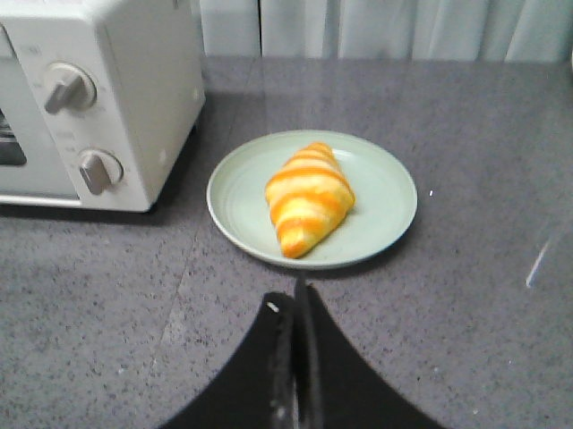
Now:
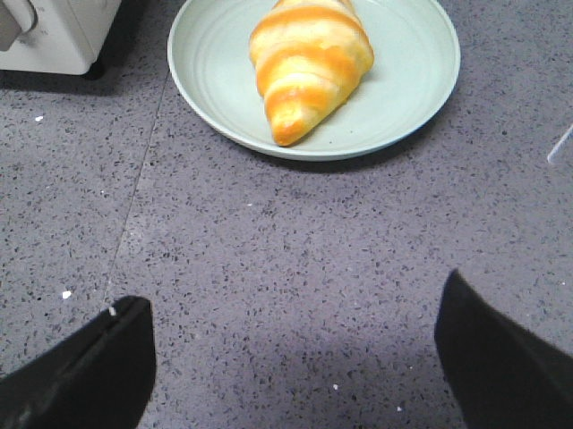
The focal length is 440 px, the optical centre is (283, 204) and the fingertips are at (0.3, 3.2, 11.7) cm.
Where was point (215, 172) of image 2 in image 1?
[237, 279]
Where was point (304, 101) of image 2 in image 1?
[305, 227]
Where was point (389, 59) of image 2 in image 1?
[366, 200]
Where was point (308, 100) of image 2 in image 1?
[308, 226]
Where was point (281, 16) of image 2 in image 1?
[288, 172]
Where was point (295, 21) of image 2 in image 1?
[297, 175]
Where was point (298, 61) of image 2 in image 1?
[300, 201]
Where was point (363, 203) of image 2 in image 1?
[351, 301]
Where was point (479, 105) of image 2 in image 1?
[436, 231]
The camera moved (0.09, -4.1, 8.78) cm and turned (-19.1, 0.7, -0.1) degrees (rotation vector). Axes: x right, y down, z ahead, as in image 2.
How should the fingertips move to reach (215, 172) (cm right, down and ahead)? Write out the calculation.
In image 1: (237, 279)
Lens distortion: small
With the camera's turn undone = (237, 279) rotated by (19.1, -0.7, 0.1) degrees = (232, 131)
Disparity in y = 131 − 172 = -41 px
Pixels from centre = 131 − 204 = -73 px
Depth = (focal length × move down − pixels from centre × move ahead) ÷ disparity = (440 × (-4.1) − (-73) × 8.78) ÷ (-41) = (-1804 − (-640.94)) ÷ (-41) = -1163.06 ÷ (-41) = 28.4 cm
Right of the camera = (x − centre x) × depth ÷ focal length = (215 − 283) × 28.4 ÷ 440 = -4.4 cm
Down from the camera = (y − centre y) × depth ÷ focal length = (172 − 204) × 28.4 ÷ 440 = -2.1 cm
From the fingertips = (right, down, depth) − fingertips = (-4.4, -2.1, 28.4) − (0.3, 3.2, 11.7) = (-4.7, -5.3, 16.7) cm
Between the fingers? no
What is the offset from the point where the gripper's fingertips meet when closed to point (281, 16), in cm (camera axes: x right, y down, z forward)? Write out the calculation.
In image 1: (288, 172)
Lens distortion: small
With the camera's turn undone = (288, 172) rotated by (19.1, -0.7, 0.1) degrees = (283, 15)
Disparity in x = 283 − 281 = 2 px, too small to triangulate
Depth ≈ 28.4 cm
Right of the camera = (x − centre x) × depth ÷ focal length = (281 − 283) × 28.4 ÷ 440 = -0.1 cm
Down from the camera = (y − centre y) × depth ÷ focal length = (16 − 204) × 28.4 ÷ 440 = -12.1 cm
From the fingertips = (right, down, depth) − fingertips = (-0.1, -12.1, 28.4) − (0.3, 3.2, 11.7) = (-0.4, -15.3, 16.7) cm
Between the fingers? no
